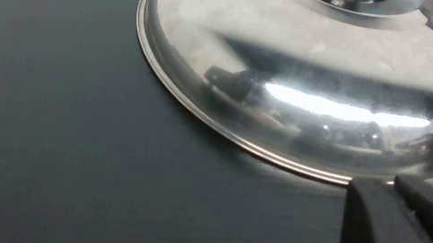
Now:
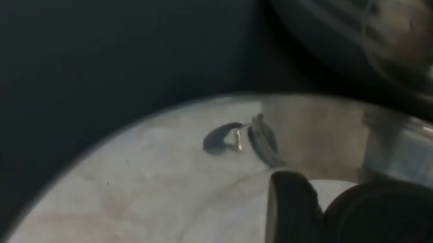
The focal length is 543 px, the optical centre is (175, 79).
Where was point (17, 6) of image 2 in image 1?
out of view
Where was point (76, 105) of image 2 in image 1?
out of view
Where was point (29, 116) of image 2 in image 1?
out of view
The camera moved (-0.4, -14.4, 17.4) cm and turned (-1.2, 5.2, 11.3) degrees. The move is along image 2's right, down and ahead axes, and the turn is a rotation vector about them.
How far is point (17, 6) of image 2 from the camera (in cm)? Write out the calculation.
In image 1: out of view, so can't triangulate
Estimated depth ≈ 31.4 cm
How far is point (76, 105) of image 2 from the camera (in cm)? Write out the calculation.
In image 1: out of view, so can't triangulate
Estimated depth ≈ 25.6 cm
